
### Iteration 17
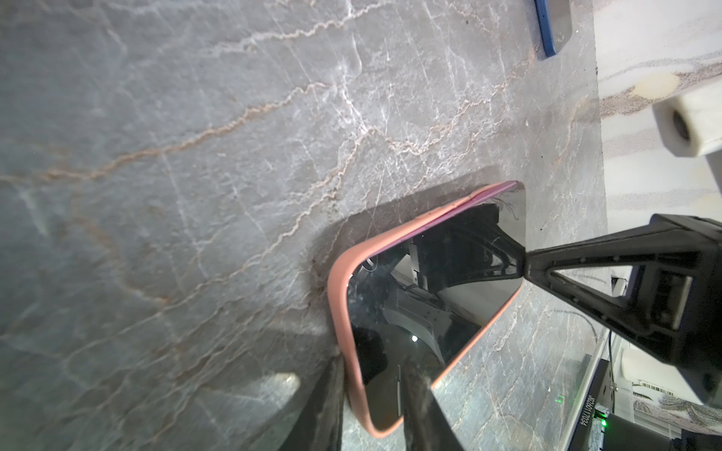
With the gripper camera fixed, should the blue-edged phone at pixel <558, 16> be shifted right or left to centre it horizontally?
left

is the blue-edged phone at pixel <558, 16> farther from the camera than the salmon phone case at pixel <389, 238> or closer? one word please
farther

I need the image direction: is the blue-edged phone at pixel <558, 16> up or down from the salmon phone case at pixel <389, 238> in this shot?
up

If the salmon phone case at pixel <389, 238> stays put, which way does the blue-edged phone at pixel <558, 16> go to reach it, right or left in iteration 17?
left


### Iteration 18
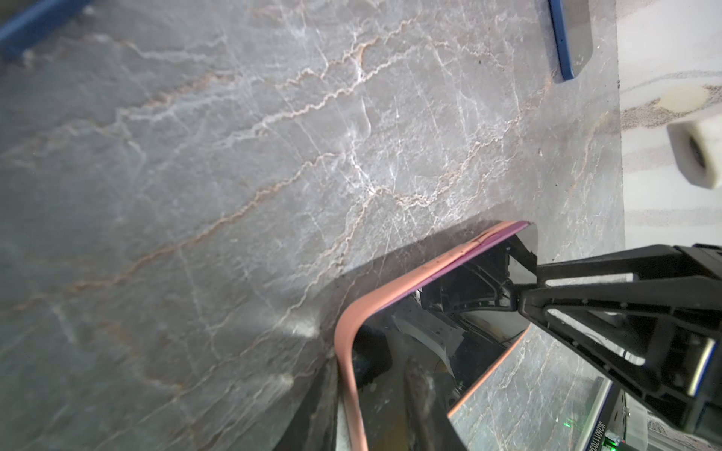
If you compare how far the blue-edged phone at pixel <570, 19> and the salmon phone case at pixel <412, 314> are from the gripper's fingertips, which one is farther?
the blue-edged phone


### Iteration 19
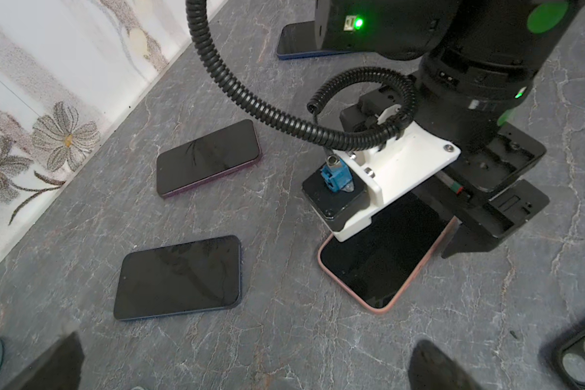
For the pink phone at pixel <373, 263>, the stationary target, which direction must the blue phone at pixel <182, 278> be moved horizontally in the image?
right

